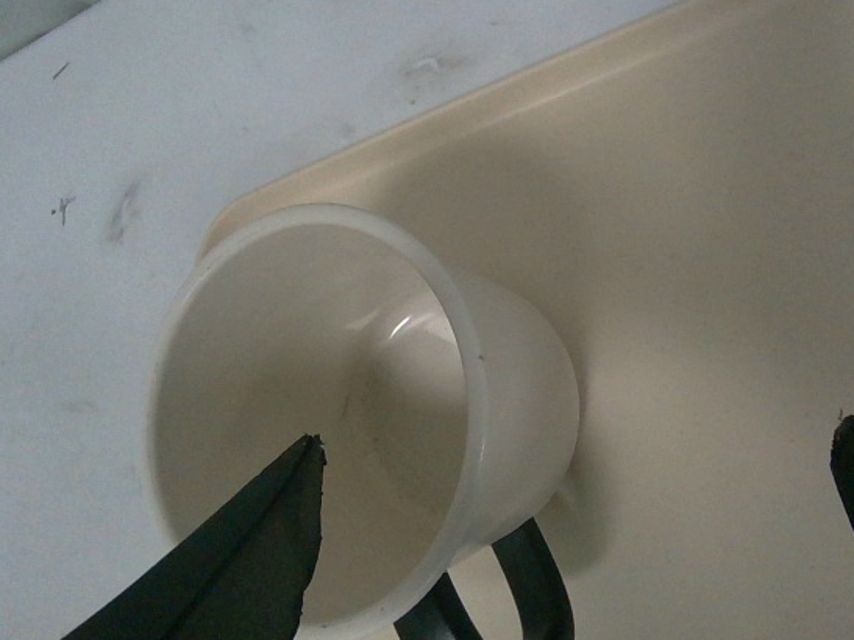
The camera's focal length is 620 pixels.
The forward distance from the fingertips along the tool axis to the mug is 9.8 cm.
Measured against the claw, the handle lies left.
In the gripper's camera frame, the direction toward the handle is down.
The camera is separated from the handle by 12.8 cm.
